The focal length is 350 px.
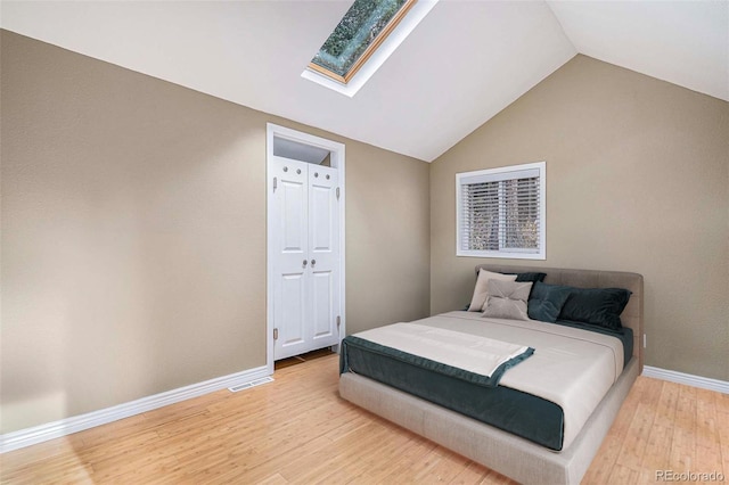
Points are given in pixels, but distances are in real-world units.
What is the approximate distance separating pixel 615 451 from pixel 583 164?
9.06ft

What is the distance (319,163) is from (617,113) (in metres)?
3.14

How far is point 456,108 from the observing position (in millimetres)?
4012

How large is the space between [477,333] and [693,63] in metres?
2.63

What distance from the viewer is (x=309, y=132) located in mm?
3611

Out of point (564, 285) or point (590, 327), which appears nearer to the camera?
point (590, 327)

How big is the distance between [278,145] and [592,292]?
11.1ft

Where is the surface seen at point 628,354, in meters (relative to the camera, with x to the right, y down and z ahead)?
(2.16, 0.92, 2.90)

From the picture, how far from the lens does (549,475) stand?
5.40ft

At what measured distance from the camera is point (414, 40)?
3029 millimetres

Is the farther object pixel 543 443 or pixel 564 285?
pixel 564 285

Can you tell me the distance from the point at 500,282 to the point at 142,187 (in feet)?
10.7

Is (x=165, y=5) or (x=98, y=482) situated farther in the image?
(x=165, y=5)

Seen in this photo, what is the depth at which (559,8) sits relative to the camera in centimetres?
299

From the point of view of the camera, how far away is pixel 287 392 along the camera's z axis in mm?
2893

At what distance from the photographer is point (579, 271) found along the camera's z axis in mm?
3594

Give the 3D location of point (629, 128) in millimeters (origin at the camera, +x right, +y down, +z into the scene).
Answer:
(2576, -1113, 3443)

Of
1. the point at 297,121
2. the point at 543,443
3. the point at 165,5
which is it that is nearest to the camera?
the point at 543,443

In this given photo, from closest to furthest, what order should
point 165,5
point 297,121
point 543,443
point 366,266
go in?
point 543,443
point 165,5
point 297,121
point 366,266

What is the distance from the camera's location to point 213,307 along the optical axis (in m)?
2.93

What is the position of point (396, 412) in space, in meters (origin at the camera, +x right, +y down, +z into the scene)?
(0.21, 1.11, 2.31)

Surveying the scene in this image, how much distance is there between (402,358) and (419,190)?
3006mm

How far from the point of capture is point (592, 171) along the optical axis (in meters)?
3.66
